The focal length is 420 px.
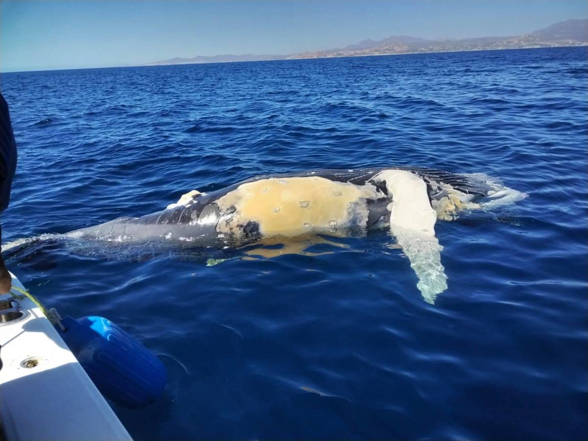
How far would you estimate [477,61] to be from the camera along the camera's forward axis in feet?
237

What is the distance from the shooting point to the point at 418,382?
4.72m

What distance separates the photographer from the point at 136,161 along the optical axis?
15609 mm

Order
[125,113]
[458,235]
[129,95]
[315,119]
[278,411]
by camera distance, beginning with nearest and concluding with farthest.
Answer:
[278,411] < [458,235] < [315,119] < [125,113] < [129,95]

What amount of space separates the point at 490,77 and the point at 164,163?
32.9 m

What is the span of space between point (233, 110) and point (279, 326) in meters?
23.0

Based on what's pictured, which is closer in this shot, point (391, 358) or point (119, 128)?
point (391, 358)

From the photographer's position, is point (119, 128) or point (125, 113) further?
point (125, 113)

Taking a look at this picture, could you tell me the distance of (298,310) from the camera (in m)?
6.13

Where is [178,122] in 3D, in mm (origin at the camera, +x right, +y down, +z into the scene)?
(-6544, -5548, 23812)

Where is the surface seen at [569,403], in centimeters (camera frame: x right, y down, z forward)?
(286, 190, 438)

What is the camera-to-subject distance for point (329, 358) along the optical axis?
16.9 feet

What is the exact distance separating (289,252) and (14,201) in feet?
29.9

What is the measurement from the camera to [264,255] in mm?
7816

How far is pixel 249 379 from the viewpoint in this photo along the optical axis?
4.89 m

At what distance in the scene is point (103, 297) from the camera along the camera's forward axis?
6875 mm

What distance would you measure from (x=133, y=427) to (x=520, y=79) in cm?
3830

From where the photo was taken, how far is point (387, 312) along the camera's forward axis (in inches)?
235

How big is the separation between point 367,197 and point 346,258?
4.77ft

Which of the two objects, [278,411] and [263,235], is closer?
[278,411]

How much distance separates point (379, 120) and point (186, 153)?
9359 mm

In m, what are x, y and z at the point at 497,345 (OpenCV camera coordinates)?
(2.53, 1.56, 5.25)

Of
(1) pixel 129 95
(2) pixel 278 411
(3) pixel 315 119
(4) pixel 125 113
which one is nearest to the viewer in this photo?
(2) pixel 278 411
